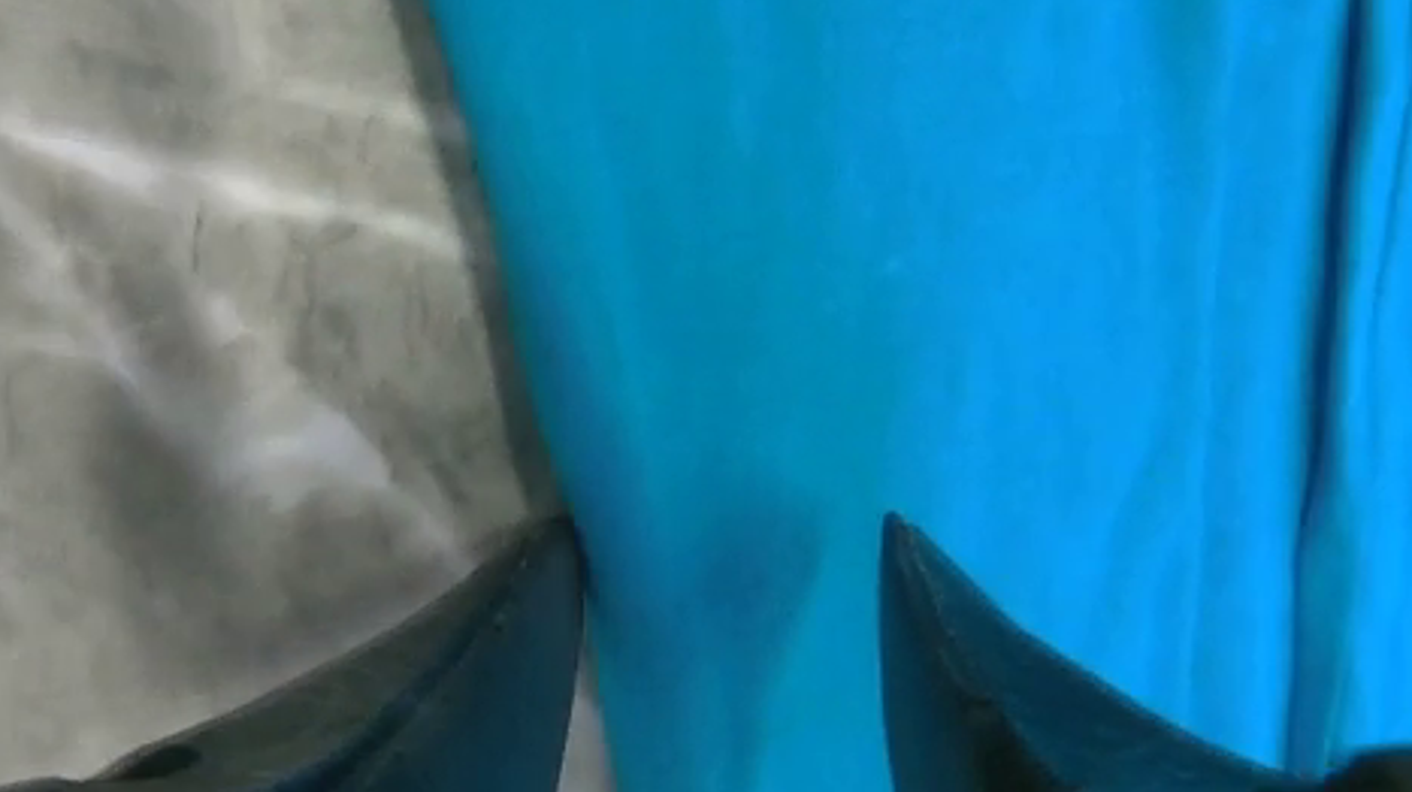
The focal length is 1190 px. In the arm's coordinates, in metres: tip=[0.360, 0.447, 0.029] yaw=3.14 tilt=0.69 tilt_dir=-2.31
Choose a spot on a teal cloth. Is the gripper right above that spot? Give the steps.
Teal cloth: at (1089, 125)
Going straight down, the gripper lands at: (699, 522)
Error right in the picture: about 0.060 m
Error up in the picture: about 0.046 m
Picture right, in the arm's axes = (cos(yaw), sin(yaw)) = (cos(3.14), sin(3.14)) = (-1.000, 0.002)
Picture up, in the arm's axes = (-sin(yaw), cos(yaw)) = (-0.002, -1.000)
Move = error right * picture right + error up * picture up = 0.060 * (-1.000, 0.002) + 0.046 * (-0.002, -1.000) = (-0.060, -0.046) m
New position = tip + move = (0.360, 0.447) + (-0.060, -0.046) = (0.300, 0.401) m
Length of the move = sqrt((-0.060)^2 + (-0.046)^2) = 0.076 m
Lined up (within 0.02 m)? 0.076 >= 0.02, so no
